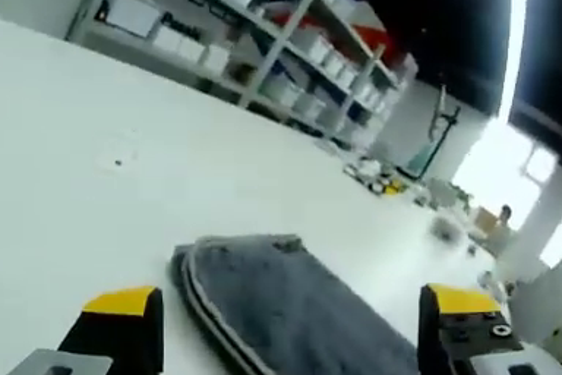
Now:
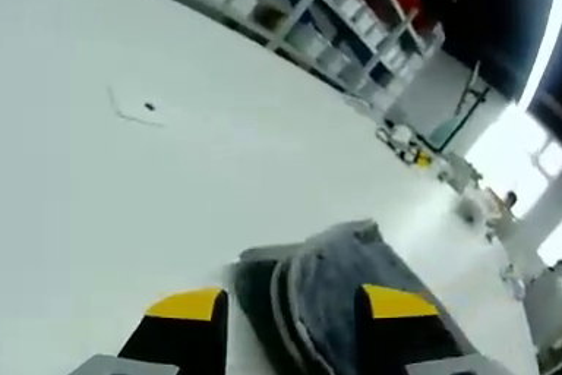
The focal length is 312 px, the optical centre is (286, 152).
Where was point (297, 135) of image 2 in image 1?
[249, 177]
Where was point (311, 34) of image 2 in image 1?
[283, 84]
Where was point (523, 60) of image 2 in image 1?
[494, 74]
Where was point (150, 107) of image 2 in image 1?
[116, 161]
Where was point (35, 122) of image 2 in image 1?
[43, 172]
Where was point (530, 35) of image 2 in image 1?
[496, 49]
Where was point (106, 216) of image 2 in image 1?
[90, 226]
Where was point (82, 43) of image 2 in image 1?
[69, 116]
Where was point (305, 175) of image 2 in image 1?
[248, 206]
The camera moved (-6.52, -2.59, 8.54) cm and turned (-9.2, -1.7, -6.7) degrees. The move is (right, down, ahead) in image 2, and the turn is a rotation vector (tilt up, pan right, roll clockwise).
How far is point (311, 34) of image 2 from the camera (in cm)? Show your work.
Match in image 1: (283, 84)
Lens distortion: too large to triangulate
Depth ≈ 288.1 cm
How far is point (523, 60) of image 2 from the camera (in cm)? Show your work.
Match in image 1: (494, 74)
Lens distortion: too large to triangulate
Depth ≈ 349.7 cm
